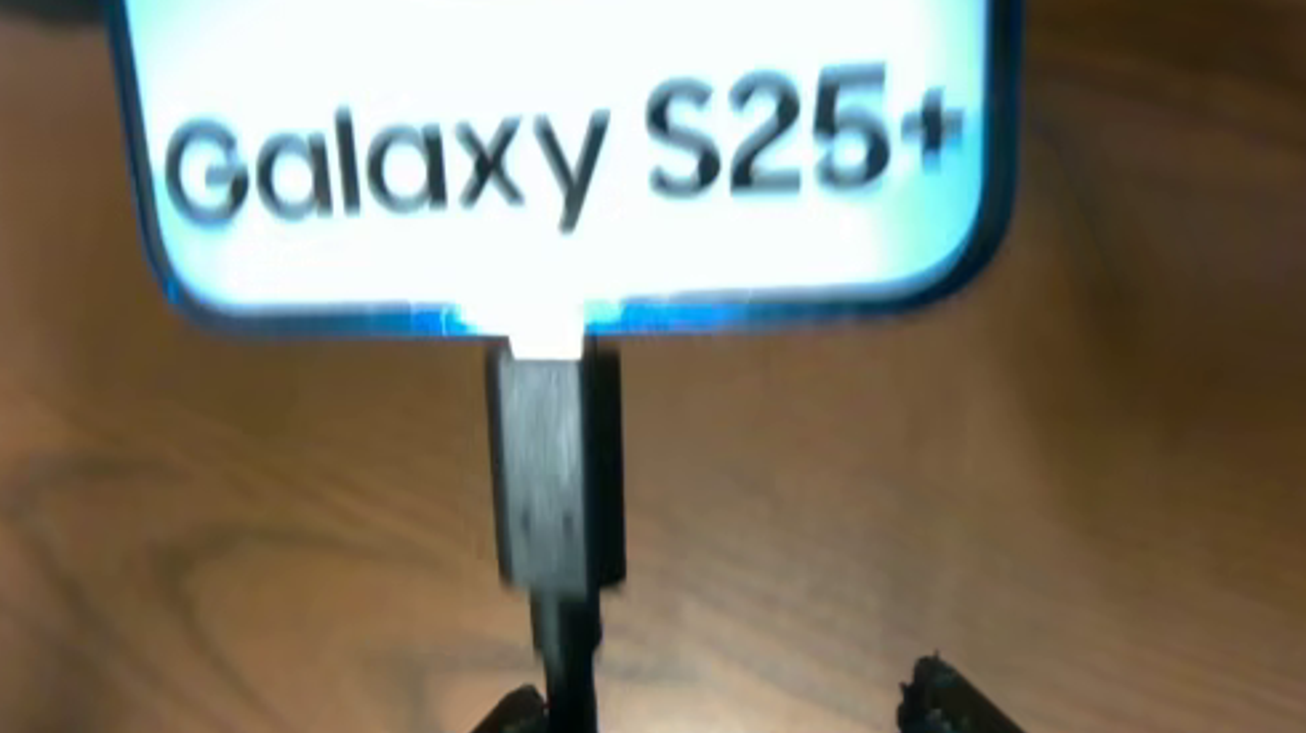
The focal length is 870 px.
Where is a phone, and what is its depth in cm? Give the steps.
Position in the image: (526, 147)
Opposite edges: (131, 150), (1014, 150)
Apparent span = 1014 - 131 = 883 px
Real span ~ 7.1 cm
Distance from the camera = focal length * real span / apparent span = 870 * 7.1 / 883 = 7.0 cm
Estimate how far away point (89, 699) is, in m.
0.320
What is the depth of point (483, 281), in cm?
7.0
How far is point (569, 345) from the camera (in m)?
0.075
